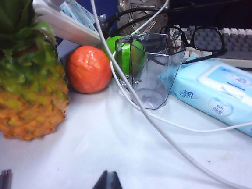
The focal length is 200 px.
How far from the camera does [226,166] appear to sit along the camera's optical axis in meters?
0.24

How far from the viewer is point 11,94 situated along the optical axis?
0.21 metres

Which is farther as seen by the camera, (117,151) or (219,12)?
(219,12)

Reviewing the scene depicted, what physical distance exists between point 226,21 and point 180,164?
0.45 metres

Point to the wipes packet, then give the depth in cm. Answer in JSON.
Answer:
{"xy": [224, 96], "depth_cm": 29.2}

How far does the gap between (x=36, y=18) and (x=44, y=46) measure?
33mm

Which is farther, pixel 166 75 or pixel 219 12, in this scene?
pixel 219 12

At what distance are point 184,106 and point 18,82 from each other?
24.4 cm

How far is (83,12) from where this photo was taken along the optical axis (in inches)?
15.63

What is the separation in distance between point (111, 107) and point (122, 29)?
223 millimetres

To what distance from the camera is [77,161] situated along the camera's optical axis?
243 millimetres

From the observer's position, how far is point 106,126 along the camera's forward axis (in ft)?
0.95

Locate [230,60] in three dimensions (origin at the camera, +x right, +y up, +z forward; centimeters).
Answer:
(22.0, 7.1, 41.7)

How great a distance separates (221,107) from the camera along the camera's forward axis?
0.29 metres

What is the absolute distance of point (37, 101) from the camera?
225 mm

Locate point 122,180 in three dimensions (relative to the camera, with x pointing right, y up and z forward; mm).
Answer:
(-4, -97, 226)

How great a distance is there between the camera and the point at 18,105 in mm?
215

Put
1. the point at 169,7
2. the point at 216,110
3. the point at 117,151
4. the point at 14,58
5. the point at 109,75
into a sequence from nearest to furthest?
the point at 14,58, the point at 117,151, the point at 216,110, the point at 109,75, the point at 169,7
